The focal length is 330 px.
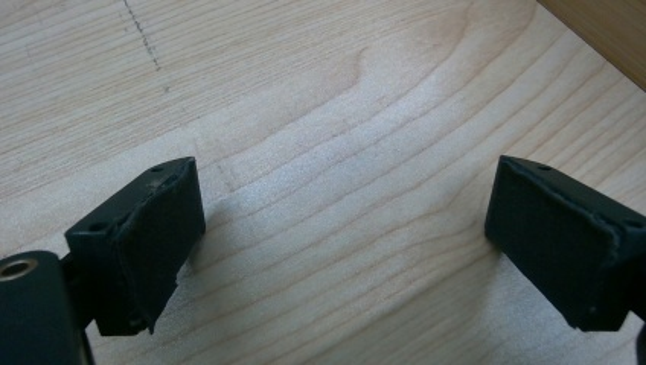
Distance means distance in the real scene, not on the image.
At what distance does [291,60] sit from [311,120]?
0.028m

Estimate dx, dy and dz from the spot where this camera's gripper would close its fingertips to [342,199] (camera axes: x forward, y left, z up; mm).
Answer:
(-11, 4, 1)

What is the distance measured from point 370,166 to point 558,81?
0.080m

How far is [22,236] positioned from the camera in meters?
0.095

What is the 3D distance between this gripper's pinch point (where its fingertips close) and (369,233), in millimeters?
18

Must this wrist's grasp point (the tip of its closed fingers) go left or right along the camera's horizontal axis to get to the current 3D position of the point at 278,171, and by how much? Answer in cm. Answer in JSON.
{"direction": "left", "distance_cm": 2.4}

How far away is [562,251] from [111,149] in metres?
0.127

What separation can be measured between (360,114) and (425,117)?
0.023m

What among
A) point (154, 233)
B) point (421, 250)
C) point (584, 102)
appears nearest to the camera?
point (154, 233)

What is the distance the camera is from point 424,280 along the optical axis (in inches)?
3.61

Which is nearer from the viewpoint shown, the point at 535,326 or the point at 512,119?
the point at 535,326

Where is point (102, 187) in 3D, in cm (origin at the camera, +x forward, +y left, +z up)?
(10.1, 6.8, -0.2)

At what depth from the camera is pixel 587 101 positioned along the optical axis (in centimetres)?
11.8

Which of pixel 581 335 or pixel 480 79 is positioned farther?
pixel 480 79

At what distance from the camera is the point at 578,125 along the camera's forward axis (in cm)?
11.4

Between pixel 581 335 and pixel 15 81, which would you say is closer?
pixel 581 335

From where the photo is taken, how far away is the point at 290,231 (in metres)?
0.097

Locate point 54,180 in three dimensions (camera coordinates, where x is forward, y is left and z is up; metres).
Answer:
(0.102, 0.084, 0.001)

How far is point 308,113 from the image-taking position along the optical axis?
114 mm

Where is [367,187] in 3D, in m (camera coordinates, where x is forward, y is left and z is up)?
(0.103, -0.014, -0.002)

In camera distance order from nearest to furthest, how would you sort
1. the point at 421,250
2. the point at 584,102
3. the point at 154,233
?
the point at 154,233 → the point at 421,250 → the point at 584,102

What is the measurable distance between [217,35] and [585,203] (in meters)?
0.128

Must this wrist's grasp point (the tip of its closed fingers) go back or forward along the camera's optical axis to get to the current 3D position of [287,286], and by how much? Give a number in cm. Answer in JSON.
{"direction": "back", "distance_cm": 2.2}

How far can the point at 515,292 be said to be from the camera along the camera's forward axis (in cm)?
9.1

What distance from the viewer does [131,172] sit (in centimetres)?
10.4

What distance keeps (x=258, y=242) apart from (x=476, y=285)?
63mm

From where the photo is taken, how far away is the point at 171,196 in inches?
2.92
